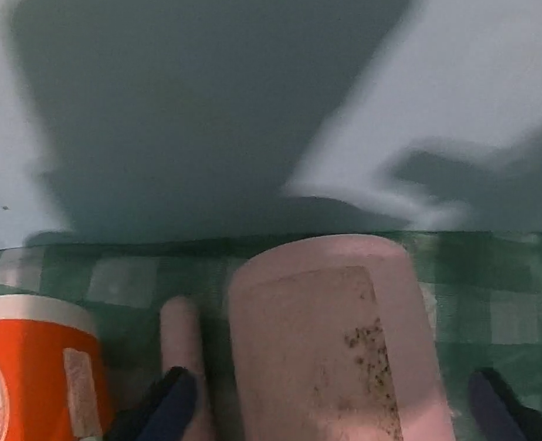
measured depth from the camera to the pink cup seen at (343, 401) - 80mm.
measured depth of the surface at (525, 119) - 83mm.
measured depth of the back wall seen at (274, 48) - 69mm.
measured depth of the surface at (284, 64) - 73mm.
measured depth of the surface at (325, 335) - 88mm.
